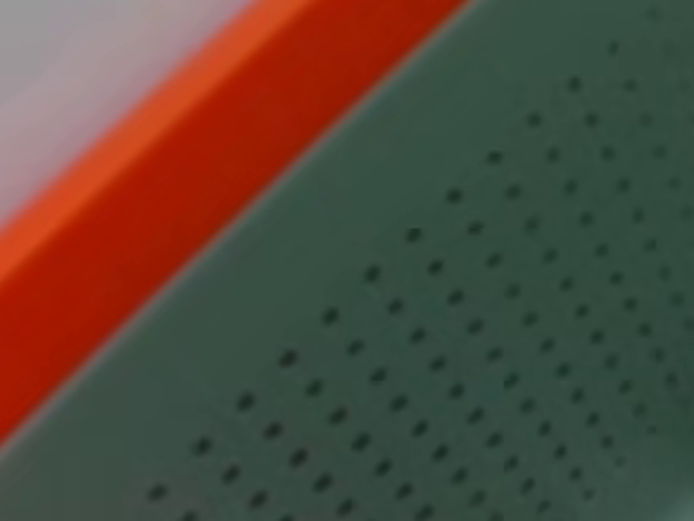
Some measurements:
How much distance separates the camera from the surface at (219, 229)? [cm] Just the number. 22.7
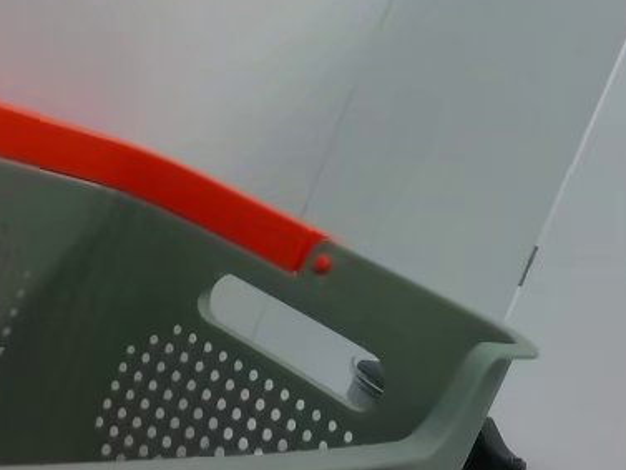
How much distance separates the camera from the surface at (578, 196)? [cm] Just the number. 96.9
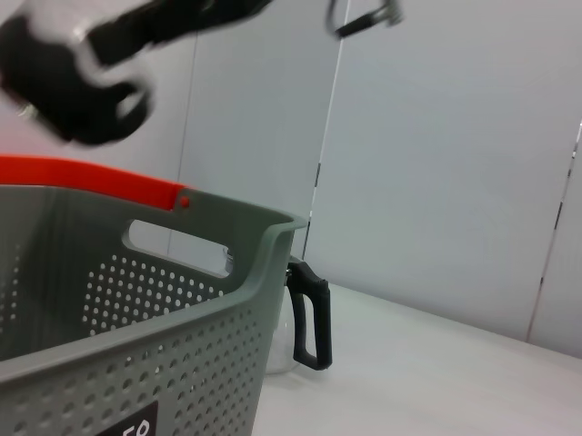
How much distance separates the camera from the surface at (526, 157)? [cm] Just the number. 82.0
